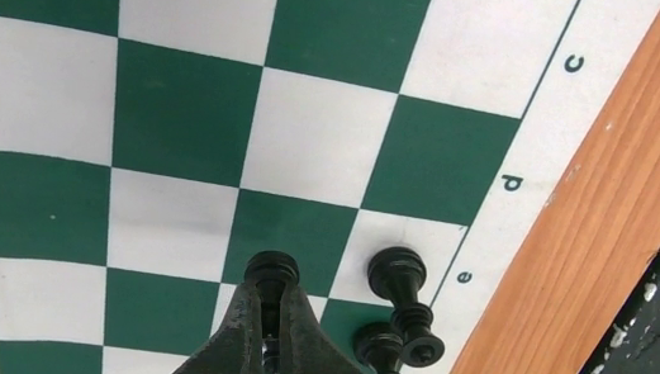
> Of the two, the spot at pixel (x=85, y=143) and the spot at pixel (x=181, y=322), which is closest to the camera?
The spot at pixel (x=85, y=143) is in front.
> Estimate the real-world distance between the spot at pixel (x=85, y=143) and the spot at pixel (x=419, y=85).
About 9.2 centimeters apart.
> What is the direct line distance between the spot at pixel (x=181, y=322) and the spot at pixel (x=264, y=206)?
That's roughly 5.6 centimeters.
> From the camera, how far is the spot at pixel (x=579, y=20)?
Approximately 14.8 centimeters.
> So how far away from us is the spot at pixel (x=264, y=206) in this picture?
Estimated at 16.5 centimeters.
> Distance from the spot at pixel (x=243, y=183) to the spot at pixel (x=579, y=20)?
The distance is about 9.8 centimeters.
